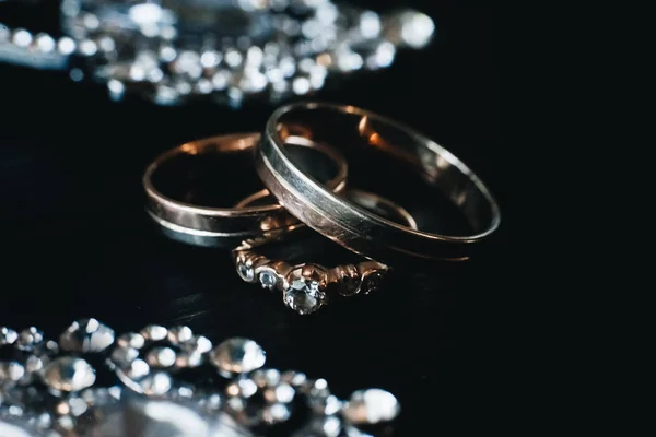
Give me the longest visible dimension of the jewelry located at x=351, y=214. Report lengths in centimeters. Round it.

2 centimeters

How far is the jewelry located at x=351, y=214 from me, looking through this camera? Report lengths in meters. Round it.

0.10 meters

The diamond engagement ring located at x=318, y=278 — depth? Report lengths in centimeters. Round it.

10 centimeters

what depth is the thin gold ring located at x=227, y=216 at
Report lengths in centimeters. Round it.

11 centimeters

